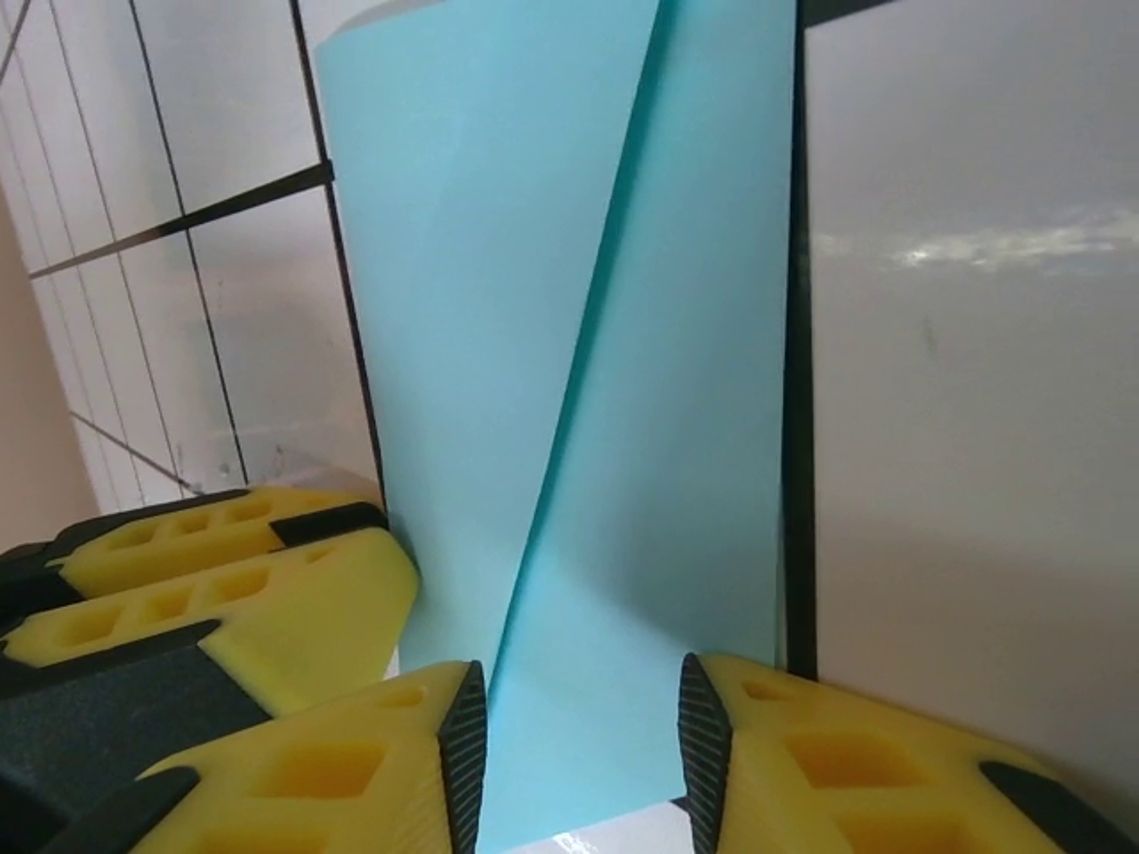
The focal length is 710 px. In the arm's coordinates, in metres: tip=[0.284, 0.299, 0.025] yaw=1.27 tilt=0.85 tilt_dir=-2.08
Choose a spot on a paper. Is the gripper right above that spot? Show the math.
Paper: at (588, 356)
Where the gripper would land: (650, 654)
Offset right in the picture ≈ -0.011 m
Offset up in the picture ≈ 0.043 m
Picture right, in the arm's axes = (cos(yaw), sin(yaw)) = (cos(1.27), sin(1.27)) = (0.296, 0.955)
Picture up, in the arm's axes = (-sin(yaw), cos(yaw)) = (-0.955, 0.296)
Move = offset right × picture right + offset up × picture up = -0.011 × (0.296, 0.955) + 0.043 × (-0.955, 0.296) = (-0.044, 0.002) m
Target = tip + move = (0.284, 0.299) + (-0.044, 0.002) = (0.240, 0.301) m
Distance to move = √((-0.044)² + 0.002²) = 0.044 m
Lined up (within 0.02 m)? 0.044 ≥ 0.02, so no
